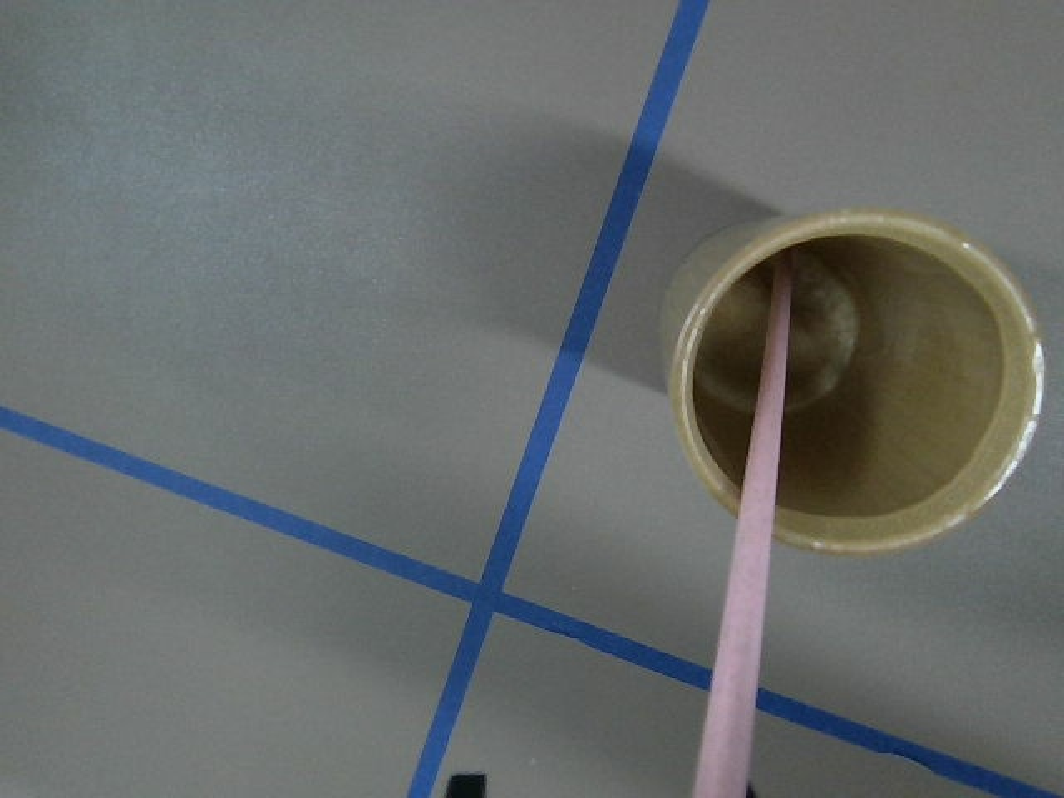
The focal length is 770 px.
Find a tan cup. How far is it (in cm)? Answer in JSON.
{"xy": [915, 364], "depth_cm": 23.1}
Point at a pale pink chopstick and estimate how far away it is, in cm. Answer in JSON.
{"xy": [733, 735], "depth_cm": 12.6}
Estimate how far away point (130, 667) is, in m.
0.360
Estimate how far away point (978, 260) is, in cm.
16.7
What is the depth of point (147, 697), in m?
0.362
